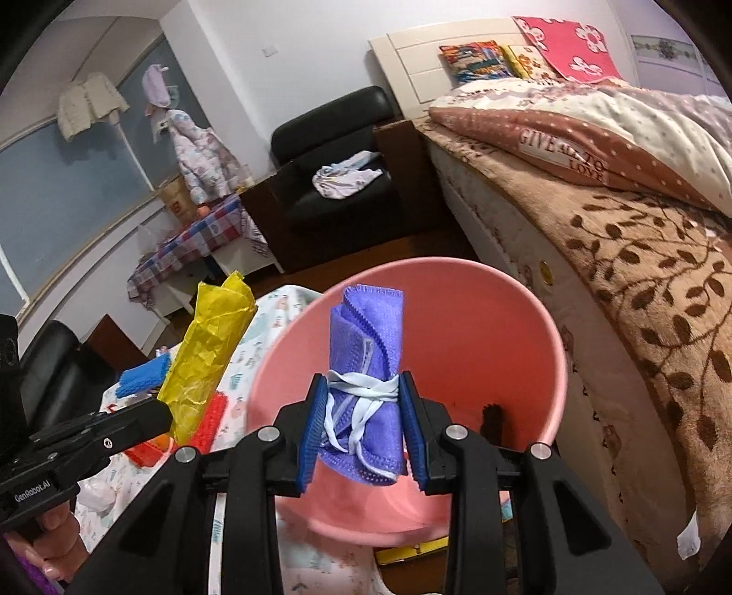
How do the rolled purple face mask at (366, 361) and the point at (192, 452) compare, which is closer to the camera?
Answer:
It's the point at (192, 452).
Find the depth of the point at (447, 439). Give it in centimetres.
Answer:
I'd estimate 7.5 cm.
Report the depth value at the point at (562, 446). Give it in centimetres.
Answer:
Maybe 37.5 cm.
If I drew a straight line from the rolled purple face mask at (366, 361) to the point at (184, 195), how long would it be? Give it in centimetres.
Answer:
Looks like 199.8 cm.
